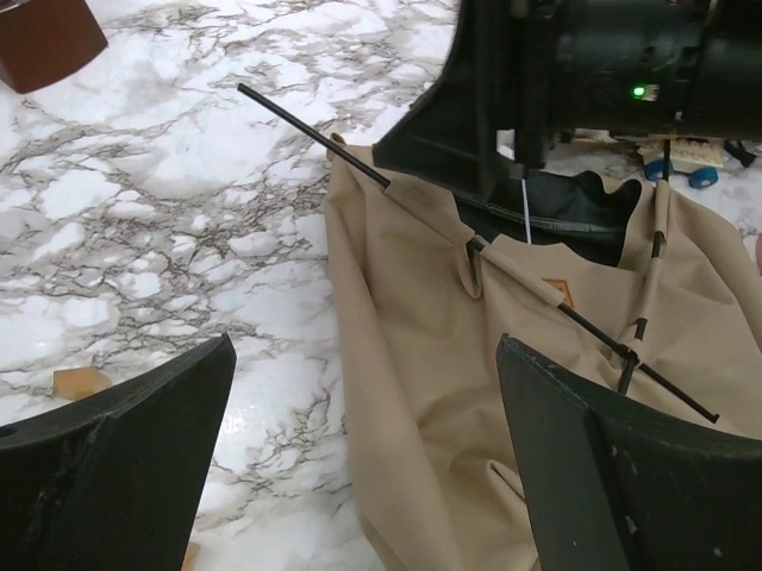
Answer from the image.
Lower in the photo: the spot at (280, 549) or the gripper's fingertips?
The spot at (280, 549)
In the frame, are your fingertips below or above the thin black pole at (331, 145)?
Below
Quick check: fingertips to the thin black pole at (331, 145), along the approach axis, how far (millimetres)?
Roughly 220 millimetres
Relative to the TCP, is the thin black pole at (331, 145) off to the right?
Nope
